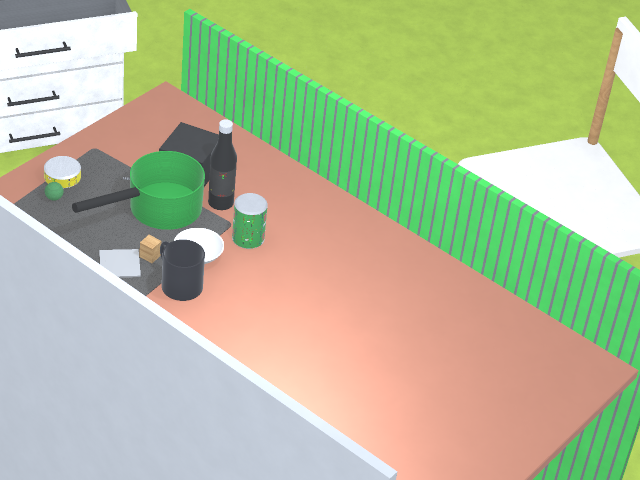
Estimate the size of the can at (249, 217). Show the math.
True size: about 12.5 cm
Opposite edges: (247, 248), (251, 193)
Size in the image = sqrt((251 - 247)^2 + (248 - 193)^2) = 55 px
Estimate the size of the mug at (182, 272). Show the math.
True size: about 13.3 cm
Opposite edges: (182, 239), (182, 300)
Size in the image = 300 - 239 = 61 px
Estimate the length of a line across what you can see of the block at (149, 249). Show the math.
True size: about 5.5 cm
Opposite edges: (149, 261), (151, 236)
Size in the image = sqrt((151 - 149)^2 + (261 - 236)^2) = 25 px
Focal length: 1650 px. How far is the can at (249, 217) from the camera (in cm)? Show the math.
Depth = focal length * true size / size in the image = 1650 * 12.5 / 55 = 375.0 cm
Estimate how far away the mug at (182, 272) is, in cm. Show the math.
Depth = focal length * true size / size in the image = 1650 * 13.3 / 61 = 359.8 cm
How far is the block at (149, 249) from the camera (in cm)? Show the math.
Depth = focal length * true size / size in the image = 1650 * 5.5 / 25 = 363.0 cm
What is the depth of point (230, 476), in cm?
297.2
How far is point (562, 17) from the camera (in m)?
5.69
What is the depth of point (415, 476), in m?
3.28
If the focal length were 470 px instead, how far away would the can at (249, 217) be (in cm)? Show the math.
Depth = focal length * true size / size in the image = 470 * 12.5 / 55 = 106.8 cm
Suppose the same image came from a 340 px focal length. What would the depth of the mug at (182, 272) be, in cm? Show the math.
Depth = focal length * true size / size in the image = 340 * 13.3 / 61 = 74.1 cm
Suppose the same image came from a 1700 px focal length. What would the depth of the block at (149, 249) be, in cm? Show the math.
Depth = focal length * true size / size in the image = 1700 * 5.5 / 25 = 374.0 cm
